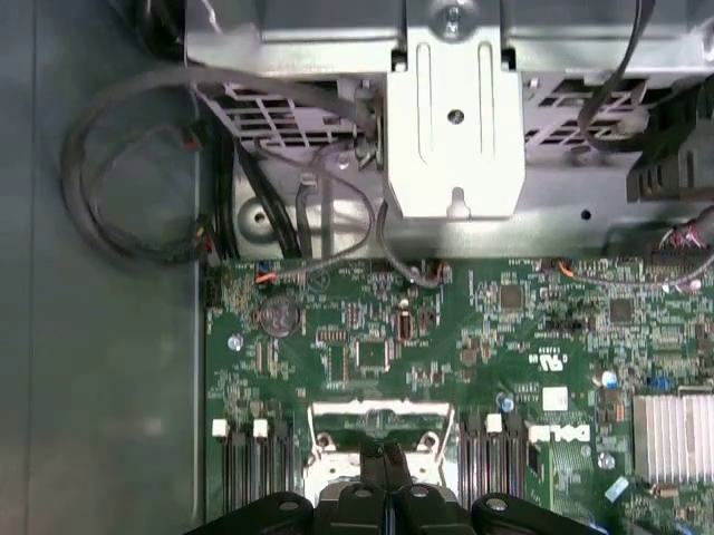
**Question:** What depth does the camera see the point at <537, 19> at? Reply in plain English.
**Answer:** From where the picture was taken, the point at <537, 19> is about 0.156 m away.

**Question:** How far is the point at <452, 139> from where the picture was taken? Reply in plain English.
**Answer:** Seen from the camera, the point at <452, 139> lies at a depth of 0.155 m.

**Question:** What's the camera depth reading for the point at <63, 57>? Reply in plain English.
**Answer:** From where the picture was taken, the point at <63, 57> is about 0.129 m away.

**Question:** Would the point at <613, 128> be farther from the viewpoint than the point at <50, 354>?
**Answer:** Yes

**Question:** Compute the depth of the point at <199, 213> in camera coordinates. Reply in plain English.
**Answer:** Relative to the camera, the point at <199, 213> sits at a depth of 0.230 m.

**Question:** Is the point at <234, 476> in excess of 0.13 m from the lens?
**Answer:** Yes

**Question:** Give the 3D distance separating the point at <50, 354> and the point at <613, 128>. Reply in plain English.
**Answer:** In the real scene, the point at <50, 354> and the point at <613, 128> are separated by 0.249 m, point to point.

